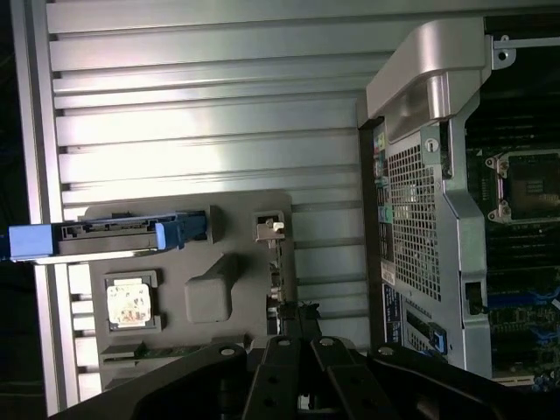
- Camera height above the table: 37.1 cm.
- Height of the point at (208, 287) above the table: 14.6 cm.
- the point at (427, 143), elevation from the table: 15.1 cm.
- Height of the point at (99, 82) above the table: 0.0 cm.
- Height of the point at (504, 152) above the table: 1.7 cm.
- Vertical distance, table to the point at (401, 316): 1.6 cm.
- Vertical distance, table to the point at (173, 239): 15.5 cm.
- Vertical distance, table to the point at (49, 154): 0.0 cm.
